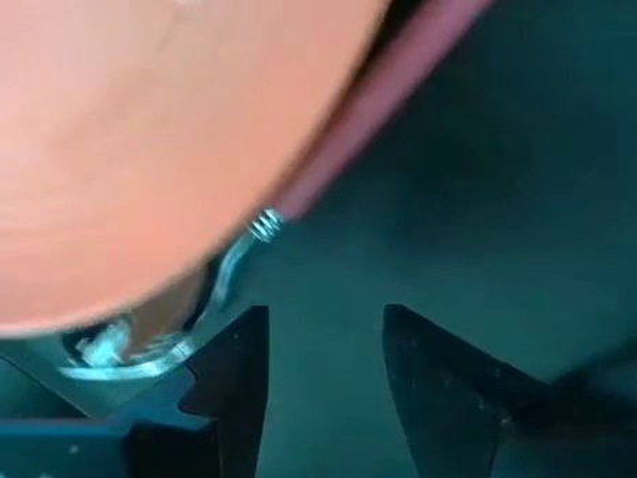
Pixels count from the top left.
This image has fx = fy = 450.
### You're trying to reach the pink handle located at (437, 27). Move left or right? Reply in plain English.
Horizontally, the pink handle is offset from the gripper to the right.

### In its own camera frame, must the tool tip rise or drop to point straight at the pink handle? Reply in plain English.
The gripper, to aim squarely at the pink handle, must move in the image up.

